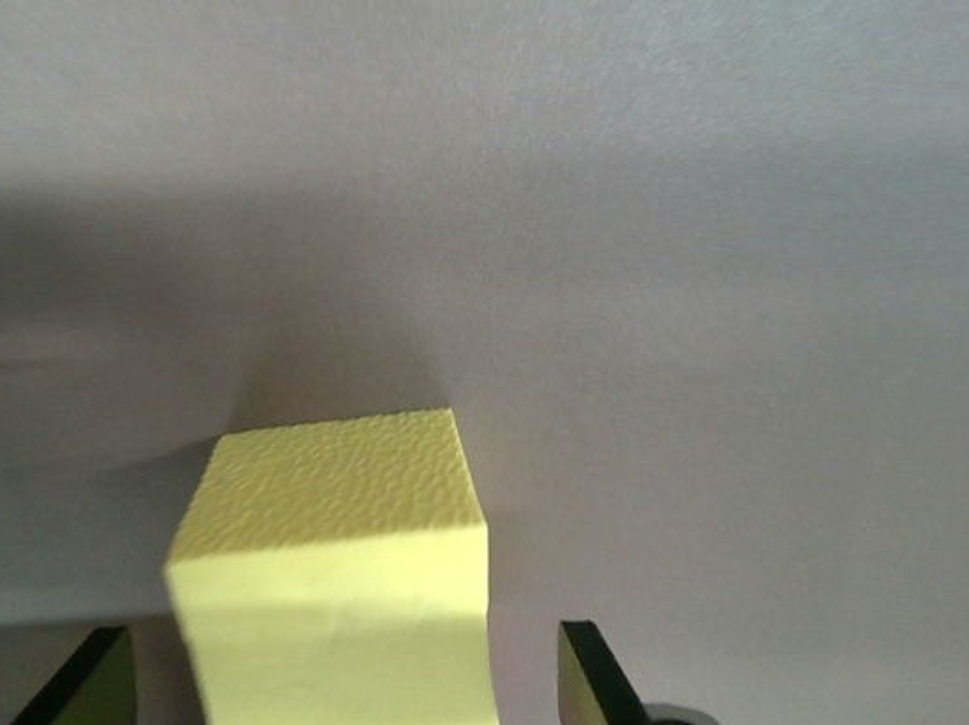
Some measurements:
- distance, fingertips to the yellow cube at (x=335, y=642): 0.02 metres
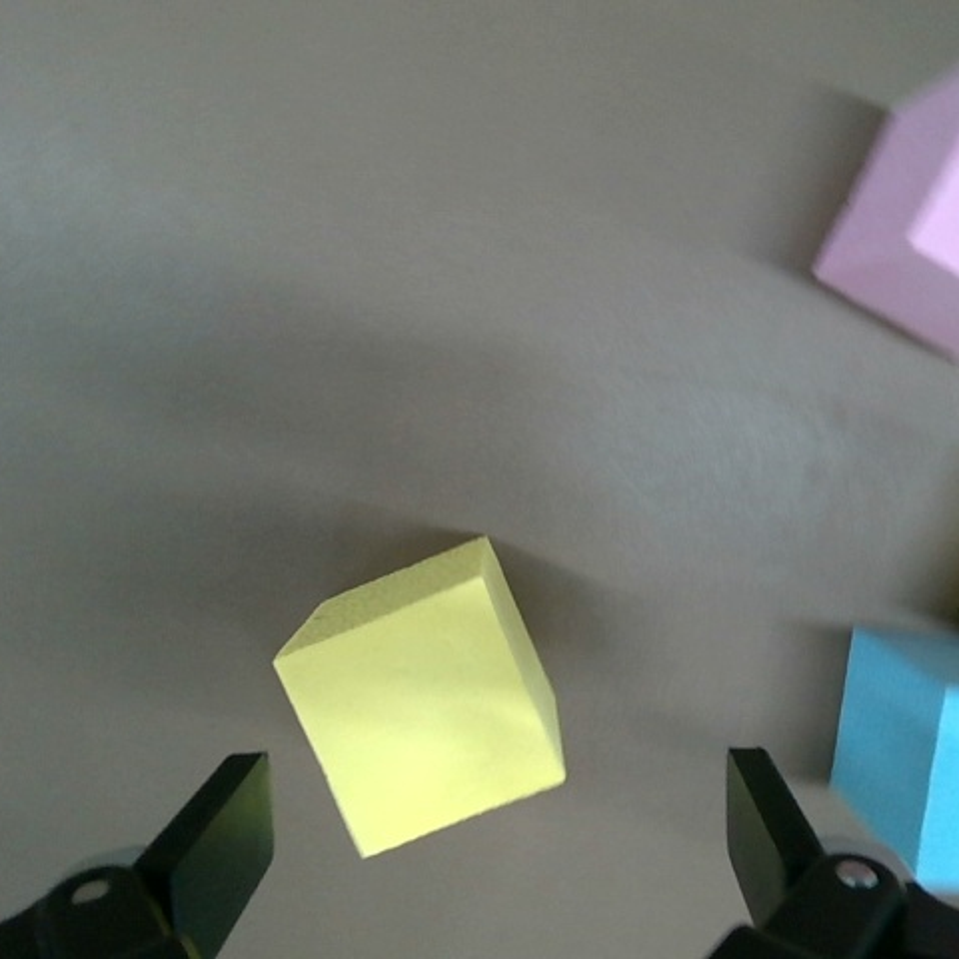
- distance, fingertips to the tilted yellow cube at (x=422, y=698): 0.05 metres
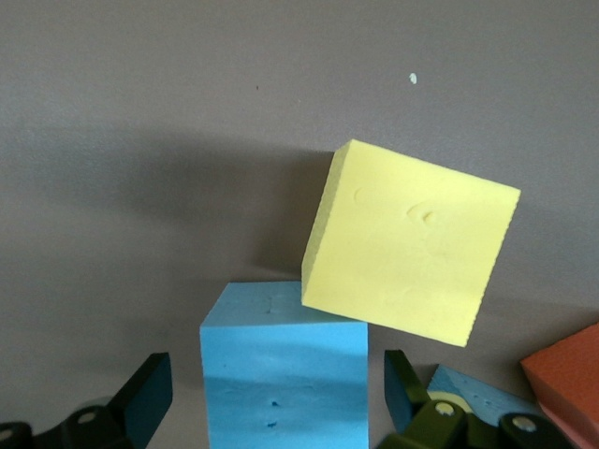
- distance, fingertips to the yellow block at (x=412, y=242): 0.08 metres
